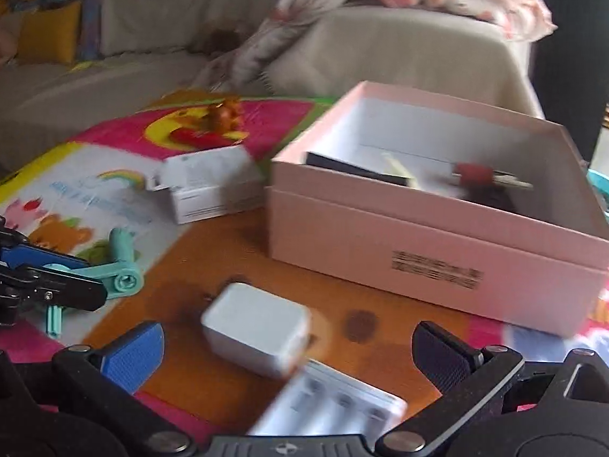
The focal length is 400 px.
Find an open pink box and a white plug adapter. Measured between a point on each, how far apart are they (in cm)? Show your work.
Open pink box: pixel (442, 254), depth ≈ 19.9 cm
White plug adapter: pixel (257, 329), depth ≈ 17.6 cm
Difference in the image plane ≈ 10.0 cm
Depth difference = 19.9 − 17.6 = 2.3 cm
Total distance = √(difference in the image plane² + depth difference²) = √(10.0² + 2.3²) = 10.3 cm
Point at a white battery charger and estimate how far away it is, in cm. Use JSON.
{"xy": [329, 410], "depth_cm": 15.7}
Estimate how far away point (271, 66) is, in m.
0.511
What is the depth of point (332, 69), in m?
0.497
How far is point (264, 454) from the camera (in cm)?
5.3
